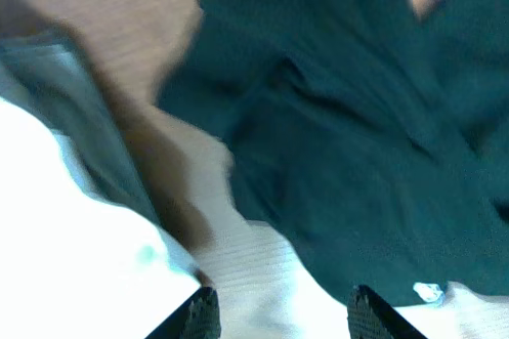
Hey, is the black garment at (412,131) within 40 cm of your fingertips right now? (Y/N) Y
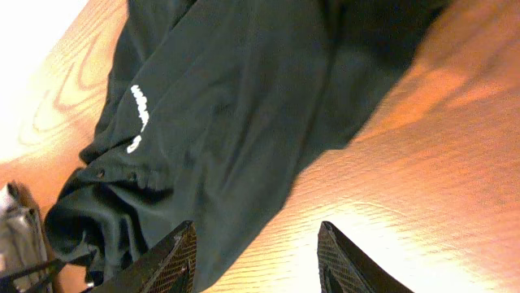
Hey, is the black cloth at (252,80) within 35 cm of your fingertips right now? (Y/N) Y
